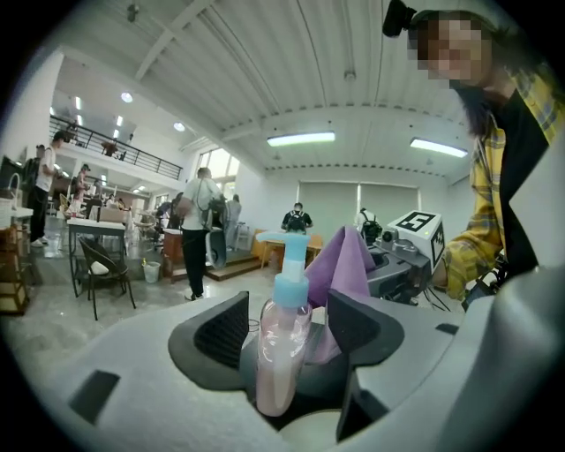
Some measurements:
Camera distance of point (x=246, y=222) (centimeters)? 432 cm.
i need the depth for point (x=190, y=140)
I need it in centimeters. 456 cm.
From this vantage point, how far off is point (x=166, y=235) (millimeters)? 1539 mm.
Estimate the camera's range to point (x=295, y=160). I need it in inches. 135 in.
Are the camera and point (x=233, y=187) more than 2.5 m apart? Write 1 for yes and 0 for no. 1
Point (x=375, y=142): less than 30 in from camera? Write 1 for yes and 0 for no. 0
